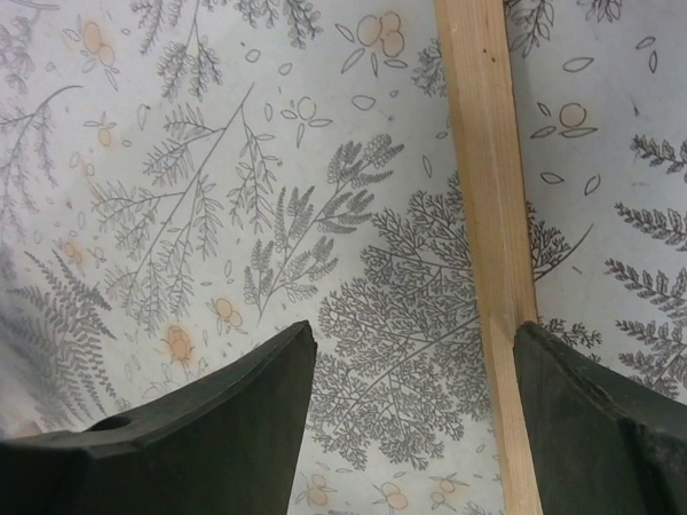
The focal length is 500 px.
- the wooden moulding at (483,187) left-right relation to gripper: Right.
- depth at the wooden moulding: 15.1 centimeters.
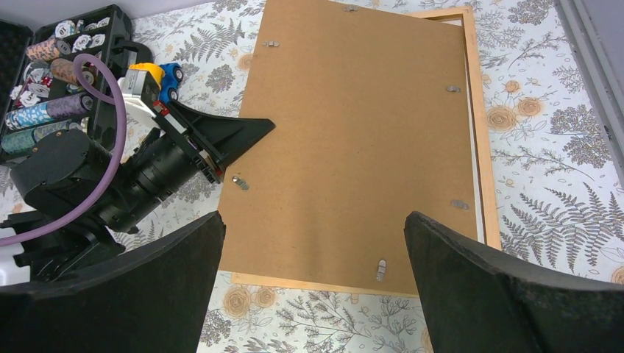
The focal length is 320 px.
- the backing board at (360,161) left-right relation to gripper: Right.
- depth at the backing board: 37.7 centimeters.
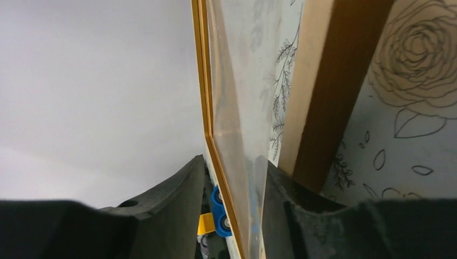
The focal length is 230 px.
- the wooden moulding at (341,24) left-right relation to gripper: Right.
- depth at the wooden moulding at (341,24): 7.4 centimeters.
